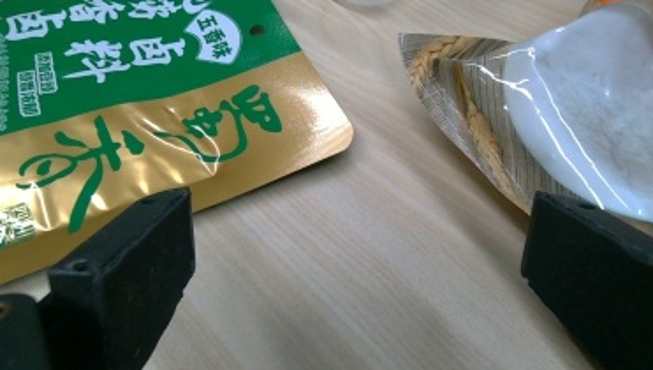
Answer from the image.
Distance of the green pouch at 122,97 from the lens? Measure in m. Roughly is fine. Approximately 0.16 m
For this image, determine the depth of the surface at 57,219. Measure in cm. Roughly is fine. Approximately 13 cm
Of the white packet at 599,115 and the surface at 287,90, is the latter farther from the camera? Yes
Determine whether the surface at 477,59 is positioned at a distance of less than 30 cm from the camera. Yes
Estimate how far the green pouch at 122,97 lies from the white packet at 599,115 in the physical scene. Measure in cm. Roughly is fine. Approximately 18 cm
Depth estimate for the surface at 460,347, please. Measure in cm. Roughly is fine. Approximately 12 cm
